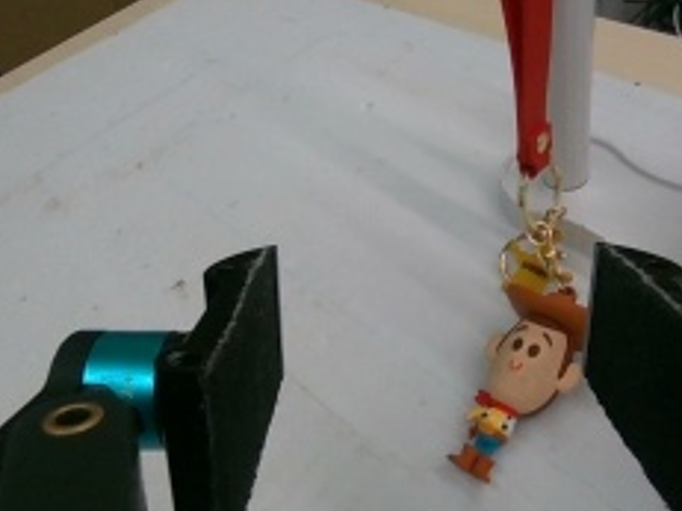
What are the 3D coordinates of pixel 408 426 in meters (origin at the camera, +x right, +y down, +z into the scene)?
(0.025, 0.063, 0.233)

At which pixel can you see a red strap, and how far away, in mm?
[524,36], 213 mm

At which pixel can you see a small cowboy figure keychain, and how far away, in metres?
(515, 388), 0.214 metres

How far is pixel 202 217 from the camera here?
0.345m

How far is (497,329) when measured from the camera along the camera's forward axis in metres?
0.253

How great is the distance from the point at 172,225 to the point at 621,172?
0.225m

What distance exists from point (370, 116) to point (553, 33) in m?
0.153

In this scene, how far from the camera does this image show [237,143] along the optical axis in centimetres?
38.7

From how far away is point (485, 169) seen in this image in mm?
319

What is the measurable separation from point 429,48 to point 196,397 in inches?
14.81

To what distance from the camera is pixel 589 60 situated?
0.239 m

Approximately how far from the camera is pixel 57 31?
1.715 metres

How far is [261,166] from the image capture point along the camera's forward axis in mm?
365

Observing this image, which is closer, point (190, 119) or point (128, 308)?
point (128, 308)

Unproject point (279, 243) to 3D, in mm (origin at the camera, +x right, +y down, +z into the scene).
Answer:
(-30, -6, 318)

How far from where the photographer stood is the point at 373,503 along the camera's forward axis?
216mm

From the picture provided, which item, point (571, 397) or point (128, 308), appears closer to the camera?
point (571, 397)

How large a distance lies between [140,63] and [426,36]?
0.219m

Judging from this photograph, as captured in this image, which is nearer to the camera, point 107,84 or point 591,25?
point 591,25
